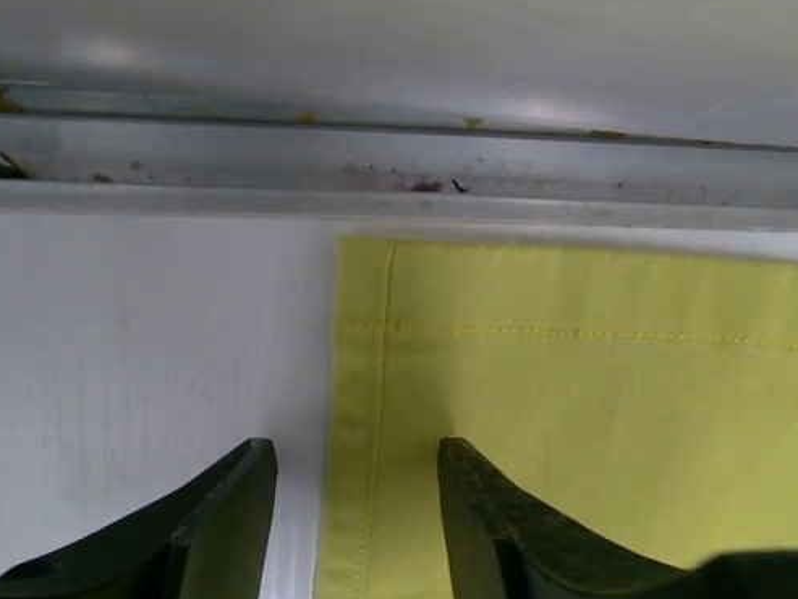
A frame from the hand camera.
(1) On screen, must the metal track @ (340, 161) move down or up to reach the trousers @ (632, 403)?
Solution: Down
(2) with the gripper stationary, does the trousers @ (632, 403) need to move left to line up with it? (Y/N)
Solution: Y
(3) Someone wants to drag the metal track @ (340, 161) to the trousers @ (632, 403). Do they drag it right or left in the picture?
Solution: Right
